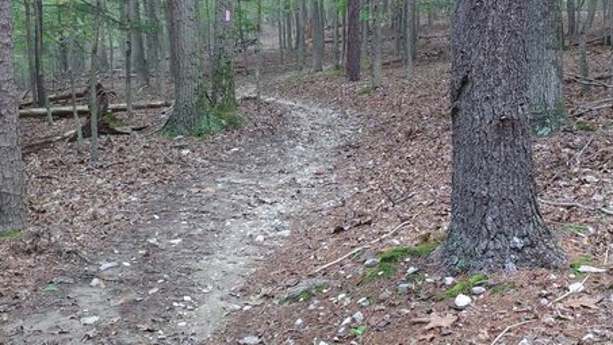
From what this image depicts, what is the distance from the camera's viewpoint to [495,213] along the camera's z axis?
4342mm

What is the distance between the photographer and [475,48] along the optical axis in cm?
415

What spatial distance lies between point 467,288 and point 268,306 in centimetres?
201

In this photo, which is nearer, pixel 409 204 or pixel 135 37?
pixel 409 204

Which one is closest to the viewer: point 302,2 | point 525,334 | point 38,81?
point 525,334

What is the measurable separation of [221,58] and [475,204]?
9.54 metres

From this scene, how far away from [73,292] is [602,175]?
5599mm

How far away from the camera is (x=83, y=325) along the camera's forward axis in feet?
18.0

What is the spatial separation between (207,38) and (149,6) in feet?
29.6

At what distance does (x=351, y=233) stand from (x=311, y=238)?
51cm

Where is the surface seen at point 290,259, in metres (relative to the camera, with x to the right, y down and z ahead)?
(-0.17, 0.91, 6.67)

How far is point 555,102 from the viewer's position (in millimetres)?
8758

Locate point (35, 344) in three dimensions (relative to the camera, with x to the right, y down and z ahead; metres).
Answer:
(-2.24, 1.42, 5.19)

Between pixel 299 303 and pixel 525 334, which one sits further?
pixel 299 303

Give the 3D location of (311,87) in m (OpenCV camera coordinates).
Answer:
(0.19, -3.05, 22.07)

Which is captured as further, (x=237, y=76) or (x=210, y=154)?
(x=237, y=76)

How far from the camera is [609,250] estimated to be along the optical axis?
469cm

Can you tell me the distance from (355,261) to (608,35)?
838 inches

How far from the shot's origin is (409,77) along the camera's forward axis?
19.1 metres

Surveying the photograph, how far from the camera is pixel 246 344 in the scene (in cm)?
511

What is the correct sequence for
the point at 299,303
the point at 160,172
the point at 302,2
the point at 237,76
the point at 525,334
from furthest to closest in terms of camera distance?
the point at 237,76 → the point at 302,2 → the point at 160,172 → the point at 299,303 → the point at 525,334

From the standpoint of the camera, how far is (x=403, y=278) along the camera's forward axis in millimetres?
4902

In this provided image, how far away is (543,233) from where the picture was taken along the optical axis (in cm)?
449
